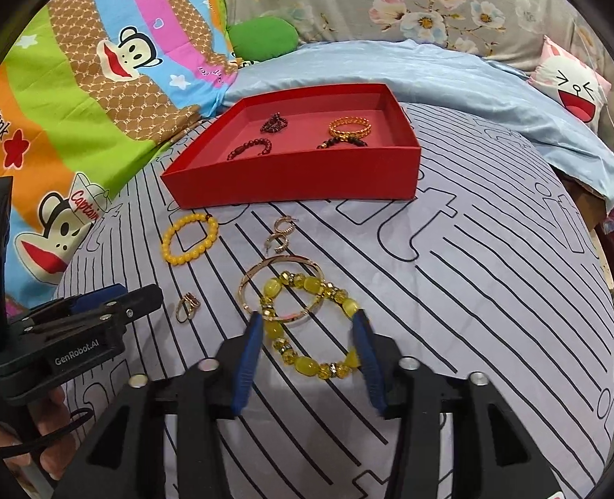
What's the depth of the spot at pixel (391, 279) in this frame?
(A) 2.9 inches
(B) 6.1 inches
(B) 6.1 inches
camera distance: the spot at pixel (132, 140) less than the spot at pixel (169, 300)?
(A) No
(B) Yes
(A) No
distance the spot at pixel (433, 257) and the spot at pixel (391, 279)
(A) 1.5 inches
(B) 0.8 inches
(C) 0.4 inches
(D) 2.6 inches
(A) 1.5 inches
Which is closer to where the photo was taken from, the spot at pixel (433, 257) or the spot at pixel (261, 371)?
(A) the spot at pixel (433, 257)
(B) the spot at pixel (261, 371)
(B) the spot at pixel (261, 371)
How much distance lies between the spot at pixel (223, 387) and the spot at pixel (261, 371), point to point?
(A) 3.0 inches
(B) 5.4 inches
(A) 3.0 inches
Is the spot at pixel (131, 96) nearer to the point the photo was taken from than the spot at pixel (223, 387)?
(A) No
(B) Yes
(A) No
